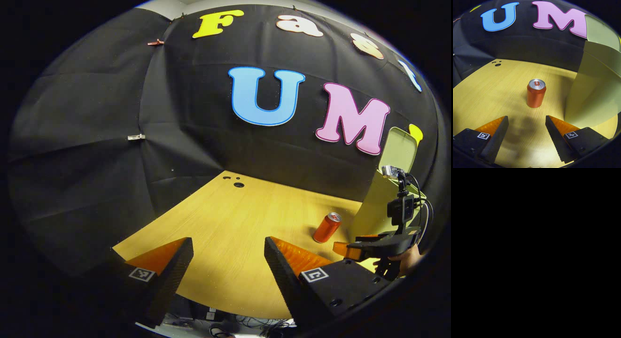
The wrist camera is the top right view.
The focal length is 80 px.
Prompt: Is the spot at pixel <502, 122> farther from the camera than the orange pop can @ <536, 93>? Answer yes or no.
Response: No.

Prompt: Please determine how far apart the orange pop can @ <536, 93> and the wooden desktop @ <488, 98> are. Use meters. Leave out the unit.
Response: 0.231

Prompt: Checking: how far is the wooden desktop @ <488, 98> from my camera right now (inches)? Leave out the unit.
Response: 11.4

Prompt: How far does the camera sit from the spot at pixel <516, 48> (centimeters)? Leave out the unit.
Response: 47.9

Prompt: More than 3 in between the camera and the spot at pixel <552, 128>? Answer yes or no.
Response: Yes.

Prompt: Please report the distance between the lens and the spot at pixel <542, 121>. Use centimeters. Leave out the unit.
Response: 24.2

